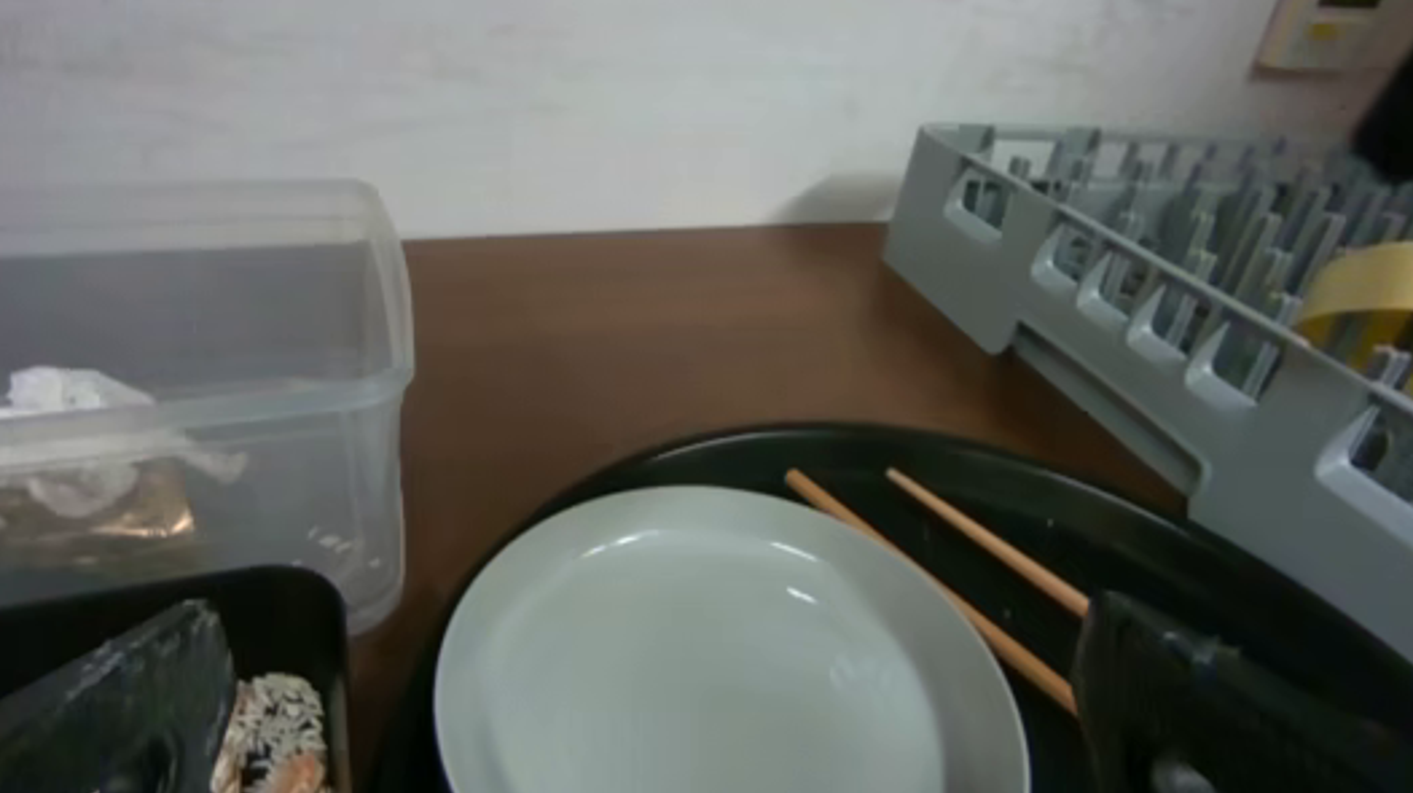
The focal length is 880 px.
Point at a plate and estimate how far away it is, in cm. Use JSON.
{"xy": [713, 686], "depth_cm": 30.0}
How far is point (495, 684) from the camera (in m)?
0.28
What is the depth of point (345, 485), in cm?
27.4
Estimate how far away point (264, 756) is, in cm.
25.6
